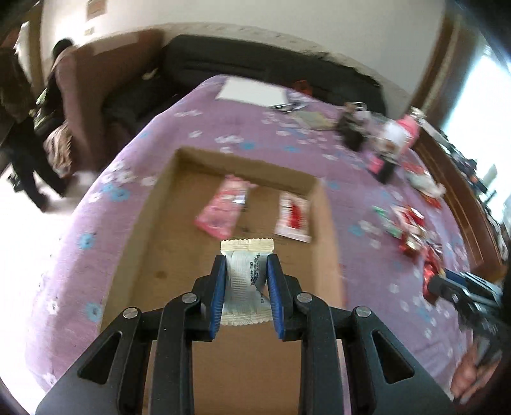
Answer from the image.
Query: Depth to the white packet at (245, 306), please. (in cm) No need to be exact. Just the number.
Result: 11
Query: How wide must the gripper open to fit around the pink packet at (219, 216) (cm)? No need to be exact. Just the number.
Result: 4
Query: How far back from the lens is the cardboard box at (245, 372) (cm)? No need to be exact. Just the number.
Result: 13
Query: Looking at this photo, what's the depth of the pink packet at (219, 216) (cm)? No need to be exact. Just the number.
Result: 21
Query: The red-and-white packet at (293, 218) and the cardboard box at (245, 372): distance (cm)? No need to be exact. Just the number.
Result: 18
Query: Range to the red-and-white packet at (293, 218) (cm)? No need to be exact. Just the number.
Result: 24
